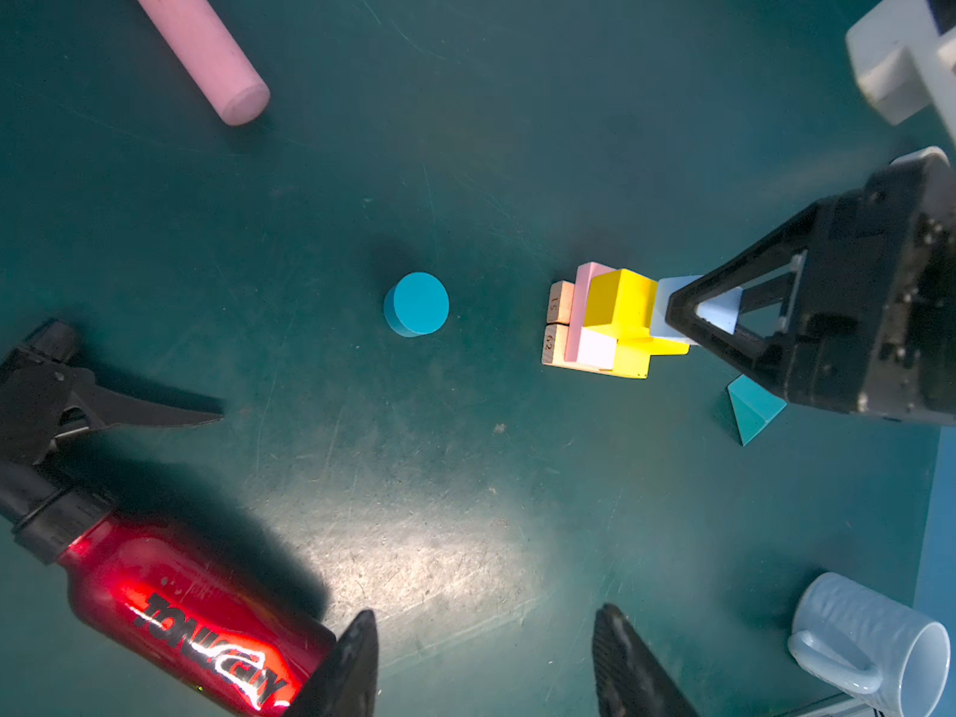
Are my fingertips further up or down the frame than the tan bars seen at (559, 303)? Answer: down
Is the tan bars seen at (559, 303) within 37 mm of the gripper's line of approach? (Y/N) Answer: N
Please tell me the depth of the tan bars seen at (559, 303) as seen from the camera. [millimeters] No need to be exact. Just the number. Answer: 263
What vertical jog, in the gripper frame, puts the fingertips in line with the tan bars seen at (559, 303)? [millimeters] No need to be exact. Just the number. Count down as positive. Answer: -21
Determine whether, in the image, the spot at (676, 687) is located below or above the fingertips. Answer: below
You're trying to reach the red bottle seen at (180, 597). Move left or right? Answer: left
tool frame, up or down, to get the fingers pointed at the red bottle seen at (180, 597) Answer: down
